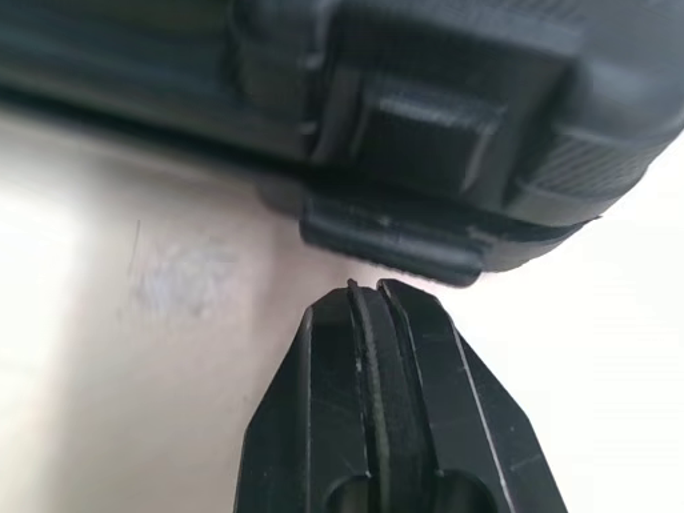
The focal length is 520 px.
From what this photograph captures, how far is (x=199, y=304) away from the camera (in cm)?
11.3

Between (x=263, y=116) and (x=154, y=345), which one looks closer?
(x=263, y=116)

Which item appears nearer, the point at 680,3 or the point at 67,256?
the point at 680,3

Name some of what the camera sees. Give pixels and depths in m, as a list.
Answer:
- latch [399,239]: 0.075 m

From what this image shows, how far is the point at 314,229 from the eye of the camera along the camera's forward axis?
0.077 metres

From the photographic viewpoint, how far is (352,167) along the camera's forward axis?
0.228 feet

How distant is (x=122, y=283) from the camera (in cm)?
11.3

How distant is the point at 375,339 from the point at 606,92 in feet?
0.134

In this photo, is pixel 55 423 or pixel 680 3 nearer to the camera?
pixel 680 3

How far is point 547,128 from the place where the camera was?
0.198ft

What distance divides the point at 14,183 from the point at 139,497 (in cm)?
7.5

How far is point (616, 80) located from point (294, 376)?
52mm

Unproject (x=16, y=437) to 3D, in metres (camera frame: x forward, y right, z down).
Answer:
(0.103, -0.064, 0.036)

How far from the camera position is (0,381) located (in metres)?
0.106

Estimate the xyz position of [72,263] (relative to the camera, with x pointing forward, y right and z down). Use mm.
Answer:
(114, -59, 1)

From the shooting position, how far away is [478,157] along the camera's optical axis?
0.209 ft

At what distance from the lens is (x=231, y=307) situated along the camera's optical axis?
4.44 inches
